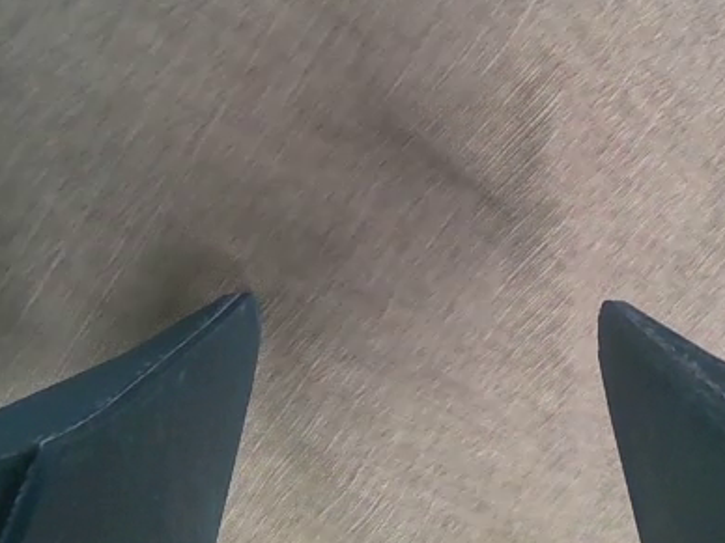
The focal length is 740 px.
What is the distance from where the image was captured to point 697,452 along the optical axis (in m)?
0.093

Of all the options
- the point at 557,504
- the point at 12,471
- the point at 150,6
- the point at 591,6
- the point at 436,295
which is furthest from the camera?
the point at 557,504

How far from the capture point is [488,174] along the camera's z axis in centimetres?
15.7

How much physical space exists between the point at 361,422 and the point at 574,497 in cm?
8.0

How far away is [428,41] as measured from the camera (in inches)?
5.50

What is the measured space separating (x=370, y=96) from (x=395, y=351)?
0.062m

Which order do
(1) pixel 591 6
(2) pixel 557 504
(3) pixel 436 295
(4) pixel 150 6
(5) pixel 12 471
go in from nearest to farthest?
(5) pixel 12 471 < (4) pixel 150 6 < (1) pixel 591 6 < (3) pixel 436 295 < (2) pixel 557 504

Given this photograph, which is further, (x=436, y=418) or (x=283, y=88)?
(x=436, y=418)

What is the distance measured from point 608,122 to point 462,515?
115mm

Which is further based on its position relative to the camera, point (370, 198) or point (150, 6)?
point (370, 198)

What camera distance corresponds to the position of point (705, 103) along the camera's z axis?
0.539 ft

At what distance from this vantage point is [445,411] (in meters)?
0.186

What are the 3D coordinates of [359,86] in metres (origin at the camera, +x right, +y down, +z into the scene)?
(0.000, -0.036, 0.140)

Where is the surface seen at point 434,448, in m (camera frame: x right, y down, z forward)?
(0.019, 0.046, 0.191)

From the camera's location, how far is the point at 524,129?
0.155 metres

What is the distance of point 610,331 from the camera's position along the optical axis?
0.139m

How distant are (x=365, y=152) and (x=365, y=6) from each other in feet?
0.094

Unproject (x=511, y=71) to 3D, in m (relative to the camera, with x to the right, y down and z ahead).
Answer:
(0.031, -0.041, 0.147)

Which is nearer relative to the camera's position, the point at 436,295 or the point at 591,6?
the point at 591,6

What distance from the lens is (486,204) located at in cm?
16.1

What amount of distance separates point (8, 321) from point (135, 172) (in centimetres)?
3.8

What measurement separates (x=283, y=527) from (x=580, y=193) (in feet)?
0.361

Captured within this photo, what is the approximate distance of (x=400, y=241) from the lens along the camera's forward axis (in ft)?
0.522
